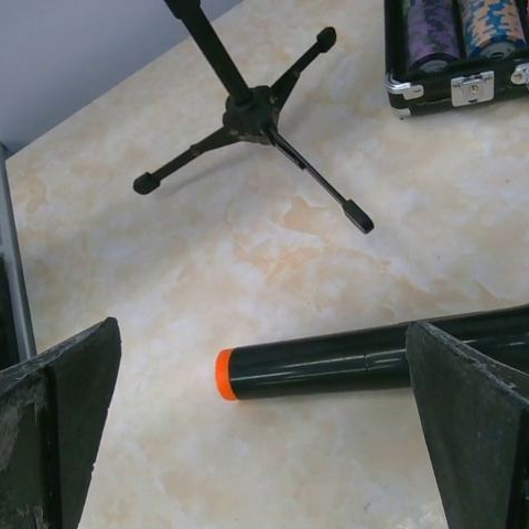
Would a 300mm advance of the TCP along its approach vector fall short of the tripod stand located at (x=254, y=104)? Reply YES or NO. -> NO
To center the gripper on the tripod stand located at (x=254, y=104), go left or right? Tell me briefly. -> Left for the tripod stand located at (x=254, y=104).
